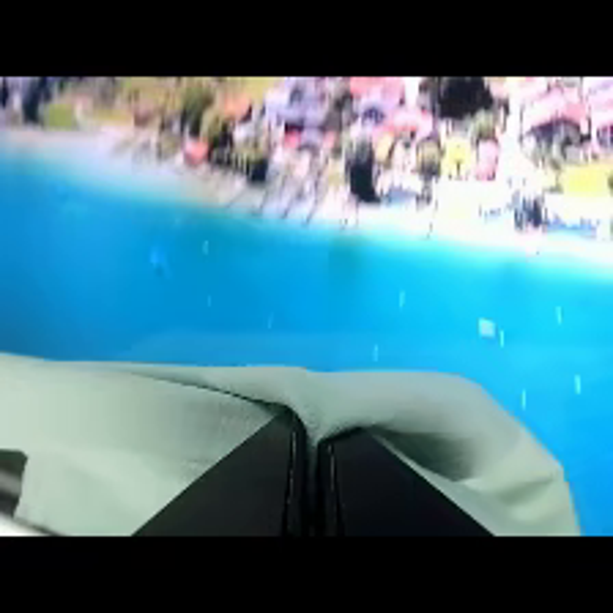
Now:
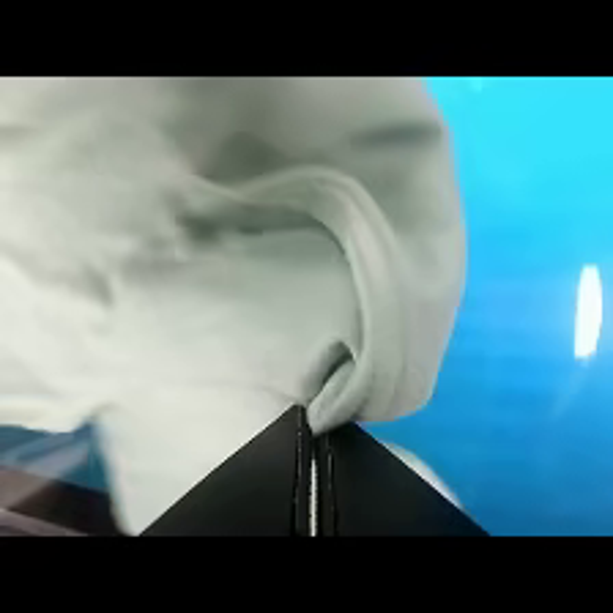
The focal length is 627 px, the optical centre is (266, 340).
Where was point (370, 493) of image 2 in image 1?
on the gripper
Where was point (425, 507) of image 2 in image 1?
on the gripper
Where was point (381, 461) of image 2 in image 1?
on the gripper
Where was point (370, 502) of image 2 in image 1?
on the gripper
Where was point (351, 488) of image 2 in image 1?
on the gripper
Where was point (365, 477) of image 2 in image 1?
on the gripper
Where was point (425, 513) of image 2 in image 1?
on the gripper
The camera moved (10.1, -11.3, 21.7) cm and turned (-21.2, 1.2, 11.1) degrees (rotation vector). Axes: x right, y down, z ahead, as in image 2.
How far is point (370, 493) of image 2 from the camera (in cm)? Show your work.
Same point in image 1: it moves with the camera, so can't triangulate
Depth ~ 11.9 cm
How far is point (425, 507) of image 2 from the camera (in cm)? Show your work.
Same point in image 1: it moves with the camera, so can't triangulate
Depth ~ 11.2 cm
